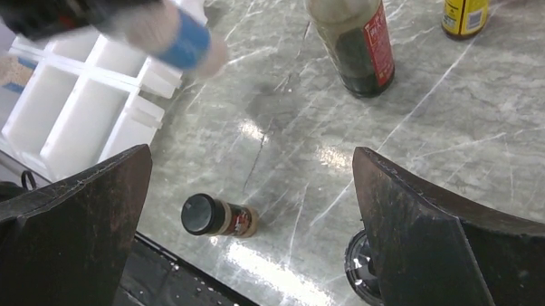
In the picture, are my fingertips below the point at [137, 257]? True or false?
false
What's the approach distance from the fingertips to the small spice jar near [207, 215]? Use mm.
62 millimetres
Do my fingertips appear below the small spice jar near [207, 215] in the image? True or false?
false
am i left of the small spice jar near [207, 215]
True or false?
false
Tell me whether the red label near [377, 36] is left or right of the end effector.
right
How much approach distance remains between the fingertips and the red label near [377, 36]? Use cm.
17.7 centimetres
